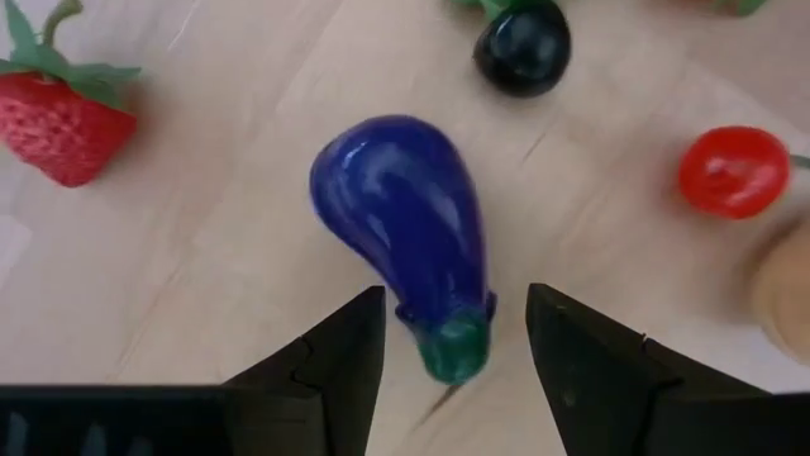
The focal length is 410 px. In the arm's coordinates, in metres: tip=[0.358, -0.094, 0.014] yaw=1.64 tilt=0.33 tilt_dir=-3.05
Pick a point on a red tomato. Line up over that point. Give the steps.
Red tomato: at (732, 171)
Where the gripper would land: (446, 303)
Offset right in the image ~ 0.072 m
Offset up in the image ~ 0.034 m
Image right, in the arm's axes = (cos(yaw), sin(yaw)) = (cos(1.64), sin(1.64)) = (-0.069, 0.998)
Image up, in the arm's axes = (-sin(yaw), cos(yaw)) = (-0.998, -0.069)
Move = offset right * image right + offset up * image up = 0.072 * (-0.069, 0.998) + 0.034 * (-0.998, -0.069) = (-0.039, 0.070) m
New position = tip + move = (0.358, -0.094) + (-0.039, 0.070) = (0.319, -0.024) m
Length of the move = sqrt((-0.039)**2 + 0.070**2) = 0.080 m
Lined up to begin with (within 0.02 m)? 0.080 >= 0.02, so no
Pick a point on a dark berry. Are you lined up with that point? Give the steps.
Dark berry: at (522, 46)
Where the gripper would land: (446, 303)
Offset right in the image ~ 0.020 m
Offset up in the image ~ 0.067 m
Image right, in the arm's axes = (cos(yaw), sin(yaw)) = (cos(1.64), sin(1.64)) = (-0.069, 0.998)
Image up, in the arm's axes = (-sin(yaw), cos(yaw)) = (-0.998, -0.069)
Move = offset right * image right + offset up * image up = 0.020 * (-0.069, 0.998) + 0.067 * (-0.998, -0.069) = (-0.068, 0.015) m
New position = tip + move = (0.358, -0.094) + (-0.068, 0.015) = (0.290, -0.079) m
Length of the move = sqrt((-0.068)**2 + 0.015**2) = 0.070 m
Lined up (within 0.02 m)? 0.070 >= 0.02, so no
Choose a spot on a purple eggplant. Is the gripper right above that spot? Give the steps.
Purple eggplant: at (405, 217)
Where the gripper would land: (446, 303)
Offset right in the image ~ -0.010 m
Offset up in the image ~ 0.023 m
Image right, in the arm's axes = (cos(yaw), sin(yaw)) = (cos(1.64), sin(1.64)) = (-0.069, 0.998)
Image up, in the arm's axes = (-sin(yaw), cos(yaw)) = (-0.998, -0.069)
Move = offset right * image right + offset up * image up = -0.010 * (-0.069, 0.998) + 0.023 * (-0.998, -0.069) = (-0.022, -0.012) m
New position = tip + move = (0.358, -0.094) + (-0.022, -0.012) = (0.336, -0.106) m
Length of the move = sqrt((-0.022)**2 + (-0.012)**2) = 0.025 m
Lined up (within 0.02 m)? 0.025 >= 0.02, so no
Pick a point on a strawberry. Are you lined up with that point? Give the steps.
Strawberry: at (57, 108)
Where the gripper would land: (446, 303)
Offset right in the image ~ -0.099 m
Offset up in the image ~ 0.051 m
Image right, in the arm's axes = (cos(yaw), sin(yaw)) = (cos(1.64), sin(1.64)) = (-0.069, 0.998)
Image up, in the arm's axes = (-sin(yaw), cos(yaw)) = (-0.998, -0.069)
Move = offset right * image right + offset up * image up = -0.099 * (-0.069, 0.998) + 0.051 * (-0.998, -0.069) = (-0.044, -0.102) m
New position = tip + move = (0.358, -0.094) + (-0.044, -0.102) = (0.314, -0.196) m
Length of the move = sqrt((-0.044)**2 + (-0.102)**2) = 0.111 m
Lined up (within 0.02 m)? 0.111 >= 0.02, so no
